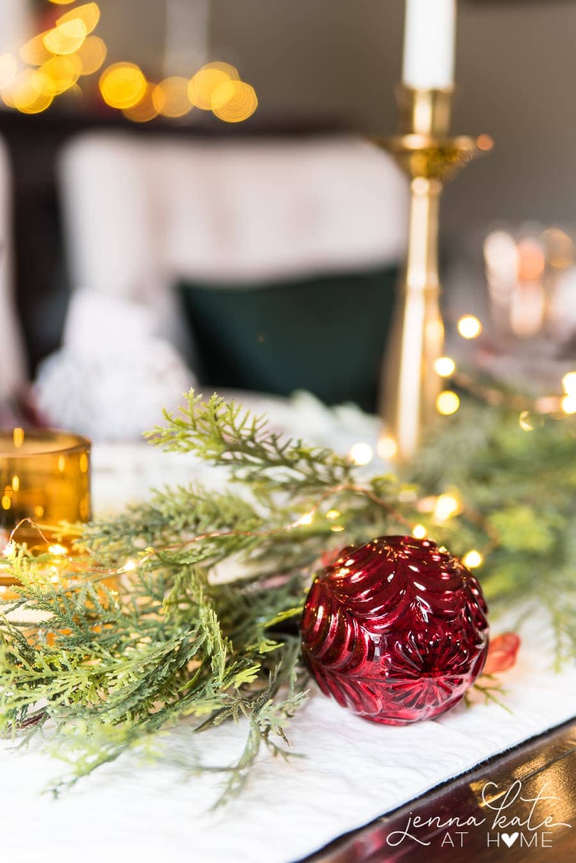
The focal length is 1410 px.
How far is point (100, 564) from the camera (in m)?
0.789
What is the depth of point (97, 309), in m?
1.243
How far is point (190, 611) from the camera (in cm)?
78.5
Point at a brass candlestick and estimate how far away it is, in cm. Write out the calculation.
Location: (422, 262)
Endpoints: (407, 461), (433, 91)
Size in pixels = √((433 − 407)² + (461 − 91)²) = 371 px
Physical size ≈ 25.5 cm
Distance = focal length × physical size ÷ size in pixels = 1410 × 25.5 ÷ 371 = 96.9 cm
